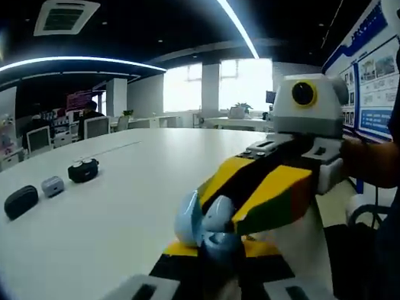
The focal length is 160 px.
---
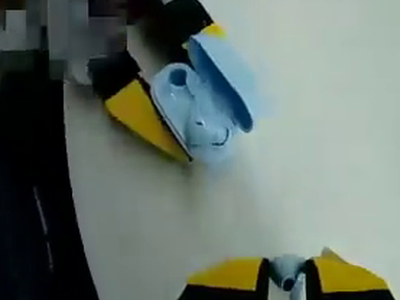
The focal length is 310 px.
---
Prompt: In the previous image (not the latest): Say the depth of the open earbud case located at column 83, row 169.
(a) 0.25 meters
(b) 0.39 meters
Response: (a)

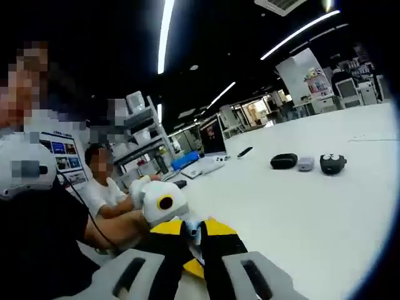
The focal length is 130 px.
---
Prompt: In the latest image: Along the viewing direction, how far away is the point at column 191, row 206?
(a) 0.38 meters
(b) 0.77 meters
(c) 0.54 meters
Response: (a)

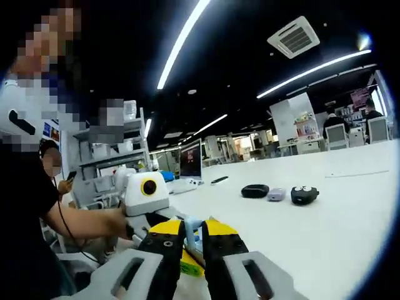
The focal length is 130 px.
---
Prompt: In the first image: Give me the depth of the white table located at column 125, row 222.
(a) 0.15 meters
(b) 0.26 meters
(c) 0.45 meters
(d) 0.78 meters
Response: (a)

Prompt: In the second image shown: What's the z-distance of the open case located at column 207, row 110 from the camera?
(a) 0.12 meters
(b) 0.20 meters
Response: (a)

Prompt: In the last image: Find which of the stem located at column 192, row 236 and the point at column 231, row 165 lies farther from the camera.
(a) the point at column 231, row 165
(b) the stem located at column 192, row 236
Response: (a)

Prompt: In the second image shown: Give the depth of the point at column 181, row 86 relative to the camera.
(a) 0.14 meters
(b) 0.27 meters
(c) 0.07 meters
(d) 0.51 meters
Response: (a)

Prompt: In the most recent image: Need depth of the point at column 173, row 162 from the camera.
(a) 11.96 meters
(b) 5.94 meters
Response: (b)

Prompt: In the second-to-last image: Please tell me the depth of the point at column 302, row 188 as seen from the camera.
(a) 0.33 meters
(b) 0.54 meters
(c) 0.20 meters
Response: (c)

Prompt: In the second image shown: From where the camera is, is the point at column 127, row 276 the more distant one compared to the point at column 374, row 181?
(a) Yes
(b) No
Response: (a)

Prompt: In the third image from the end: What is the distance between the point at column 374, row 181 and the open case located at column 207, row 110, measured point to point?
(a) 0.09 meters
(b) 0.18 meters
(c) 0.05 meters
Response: (a)

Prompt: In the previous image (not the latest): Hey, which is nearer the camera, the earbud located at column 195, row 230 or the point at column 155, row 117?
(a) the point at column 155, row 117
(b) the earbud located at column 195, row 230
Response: (b)

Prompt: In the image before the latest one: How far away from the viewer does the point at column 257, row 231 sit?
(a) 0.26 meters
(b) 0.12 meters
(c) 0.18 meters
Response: (c)

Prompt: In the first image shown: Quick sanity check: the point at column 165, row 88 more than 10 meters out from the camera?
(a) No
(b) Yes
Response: (a)

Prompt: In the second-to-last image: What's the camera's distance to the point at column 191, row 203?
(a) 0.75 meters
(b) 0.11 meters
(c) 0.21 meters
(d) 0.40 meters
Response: (d)

